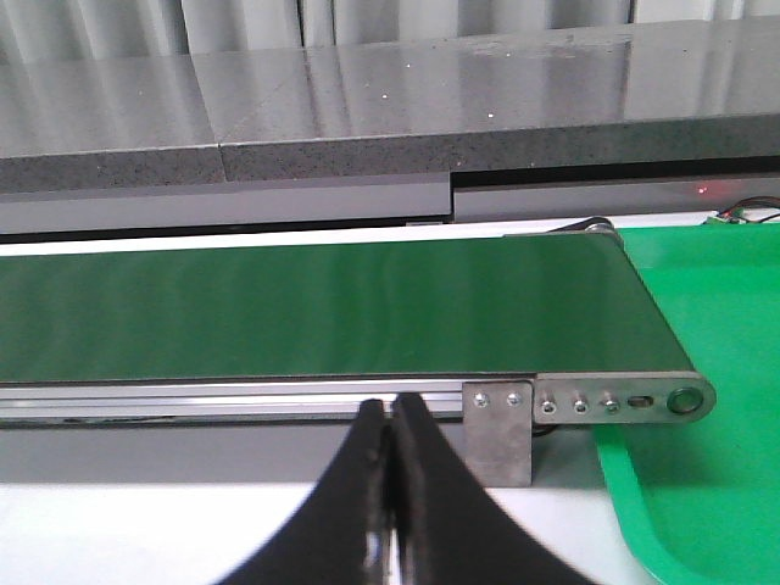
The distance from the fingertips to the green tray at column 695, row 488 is 0.254 m.
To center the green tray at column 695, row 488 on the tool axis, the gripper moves 0.152 m right and 0.135 m down.
